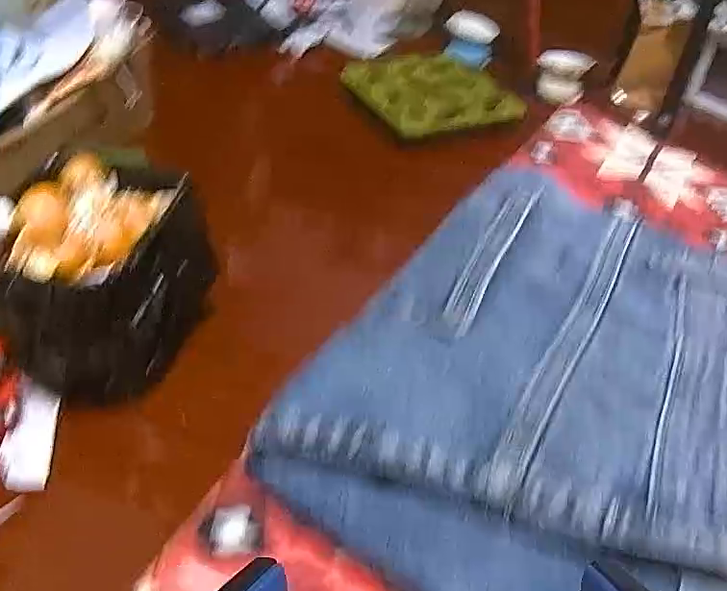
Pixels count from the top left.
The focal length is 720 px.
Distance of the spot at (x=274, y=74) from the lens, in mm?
The spot at (x=274, y=74) sits about 1587 mm away.
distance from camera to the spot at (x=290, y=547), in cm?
The depth is 23.8 cm.
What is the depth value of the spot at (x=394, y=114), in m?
It's about 1.376 m away.
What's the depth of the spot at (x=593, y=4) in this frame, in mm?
Maybe 1556 mm.
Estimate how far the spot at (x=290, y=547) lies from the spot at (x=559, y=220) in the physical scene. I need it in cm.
I'd say 19.9 cm.
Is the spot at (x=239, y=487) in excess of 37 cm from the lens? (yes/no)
No
